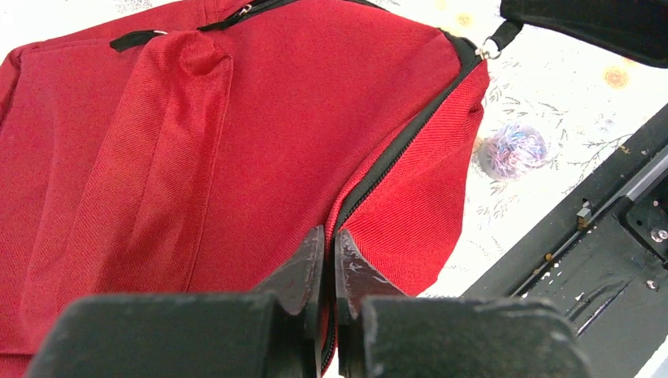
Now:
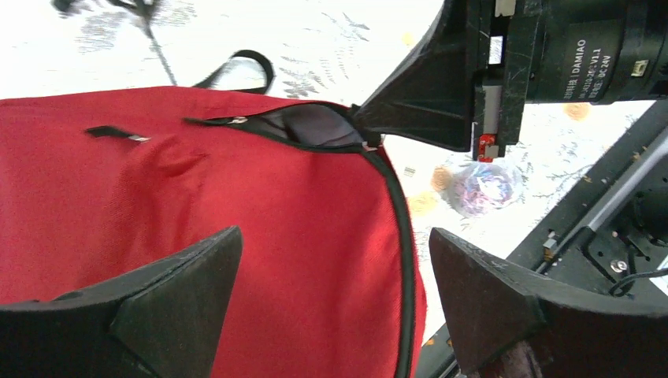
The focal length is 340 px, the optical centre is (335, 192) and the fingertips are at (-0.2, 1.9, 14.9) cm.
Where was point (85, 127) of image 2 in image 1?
[111, 42]
